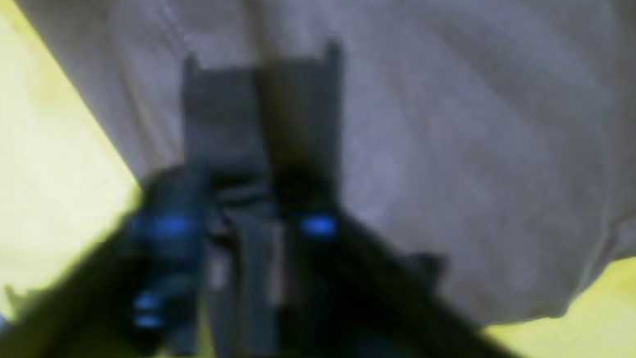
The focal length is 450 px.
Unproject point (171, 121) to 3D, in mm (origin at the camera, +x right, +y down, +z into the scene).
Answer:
(-39, -15, 114)

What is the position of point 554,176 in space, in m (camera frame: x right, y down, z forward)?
(0.066, 0.000, 0.143)

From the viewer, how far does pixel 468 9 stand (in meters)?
0.123

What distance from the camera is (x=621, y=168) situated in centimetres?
14.6

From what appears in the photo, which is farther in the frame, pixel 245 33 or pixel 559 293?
pixel 559 293

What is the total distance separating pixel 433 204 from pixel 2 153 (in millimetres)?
134

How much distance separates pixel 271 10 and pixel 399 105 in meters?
0.042

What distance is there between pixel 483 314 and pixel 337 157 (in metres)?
0.076

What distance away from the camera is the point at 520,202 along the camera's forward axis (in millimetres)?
143

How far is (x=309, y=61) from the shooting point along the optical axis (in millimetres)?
117

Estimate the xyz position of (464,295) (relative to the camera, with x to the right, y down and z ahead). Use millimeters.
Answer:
(46, 38, 152)

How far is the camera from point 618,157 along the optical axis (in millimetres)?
145

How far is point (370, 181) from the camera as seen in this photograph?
13.3 cm

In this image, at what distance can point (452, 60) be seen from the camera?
127 millimetres

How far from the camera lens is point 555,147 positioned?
141 millimetres

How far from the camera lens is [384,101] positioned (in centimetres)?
12.6

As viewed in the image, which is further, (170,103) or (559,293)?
(559,293)

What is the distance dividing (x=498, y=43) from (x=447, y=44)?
0.013 m
